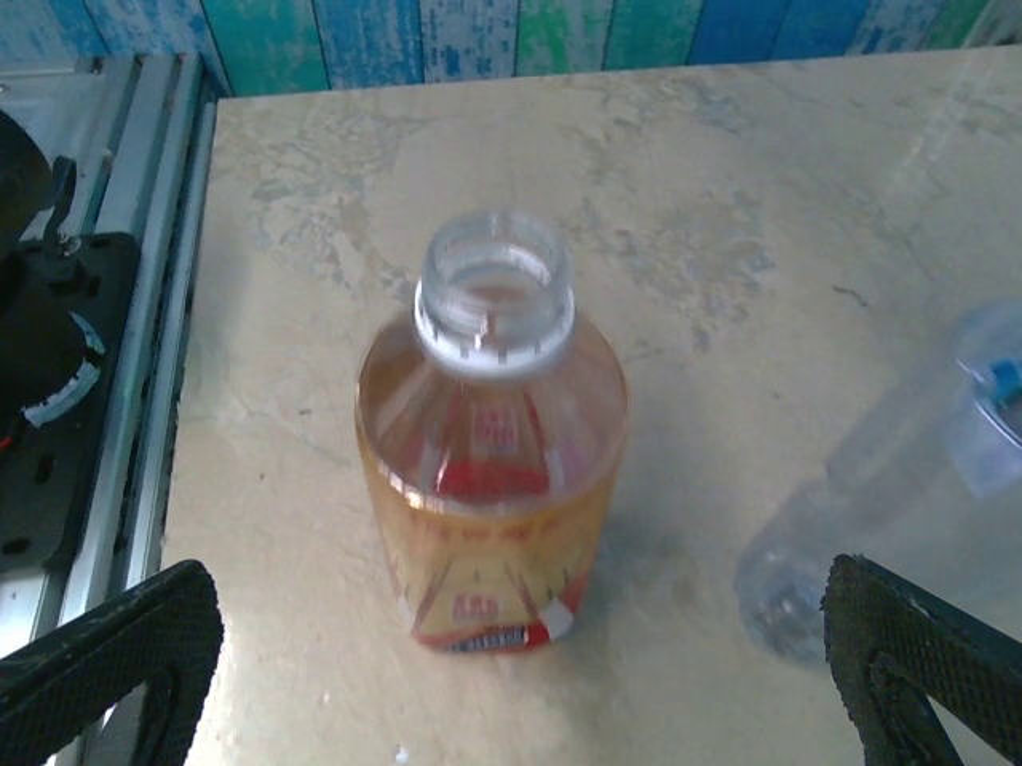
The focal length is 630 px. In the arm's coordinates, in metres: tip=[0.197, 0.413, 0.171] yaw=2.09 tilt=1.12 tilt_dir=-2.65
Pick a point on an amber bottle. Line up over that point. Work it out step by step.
Amber bottle: pixel (492, 479)
Where the gripper would land: (493, 736)
Gap right in the picture ≈ -0.005 m
Gap up in the picture ≈ 0.029 m
Picture right, in the arm's axes = (cos(yaw), sin(yaw)) = (cos(2.09), sin(2.09)) = (-0.496, 0.868)
Picture up, in the arm's axes = (-sin(yaw), cos(yaw)) = (-0.868, -0.496)
Move = gap right × picture right + gap up × picture up = -0.005 × (-0.496, 0.868) + 0.029 × (-0.868, -0.496) = (-0.023, -0.019) m
Target = tip + move = (0.197, 0.413) + (-0.023, -0.019) = (0.174, 0.394) m
Length of the move = √((-0.023)² + (-0.019)²) = 0.030 m
Lined up before moving (within 0.02 m)? 0.030 ≥ 0.02, so no
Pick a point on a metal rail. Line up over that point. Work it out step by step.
Metal rail: pixel (152, 319)
Where the gripper would land: (493, 736)
Gap right in the picture ≈ -0.190 m
Gap up in the picture ≈ 0.195 m
Picture right, in the arm's axes = (cos(yaw), sin(yaw)) = (cos(2.09), sin(2.09)) = (-0.496, 0.868)
Picture up, in the arm's axes = (-sin(yaw), cos(yaw)) = (-0.868, -0.496)
Move = gap right × picture right + gap up × picture up = -0.190 × (-0.496, 0.868) + 0.195 × (-0.868, -0.496) = (-0.075, -0.262) m
Target = tip + move = (0.197, 0.413) + (-0.075, -0.262) = (0.122, 0.151) m
Length of the move = √((-0.075)² + (-0.262)²) = 0.273 m
Lined up before moving (within 0.02 m)? 0.273 ≥ 0.02, so no
